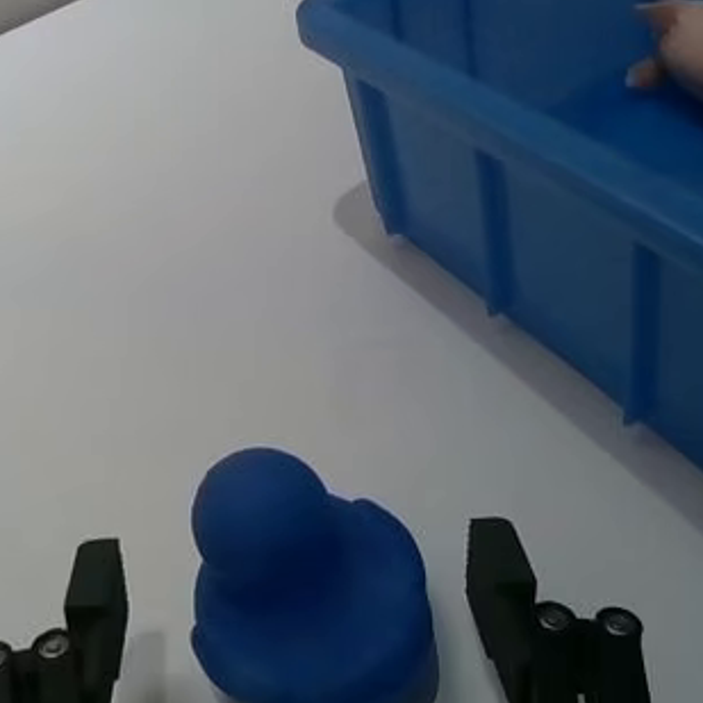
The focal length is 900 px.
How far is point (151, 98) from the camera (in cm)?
36.0
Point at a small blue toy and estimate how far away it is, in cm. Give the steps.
Pixel: (310, 601)
Endpoints: (194, 593), (426, 593)
Size in pixels = 426 - 194 = 232 px
True size ≈ 4.0 cm
Distance from the camera = focal length * true size / size in pixels = 900 * 4.0 / 232 = 15.5 cm
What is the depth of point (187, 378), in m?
0.235
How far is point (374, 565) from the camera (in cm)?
15.6
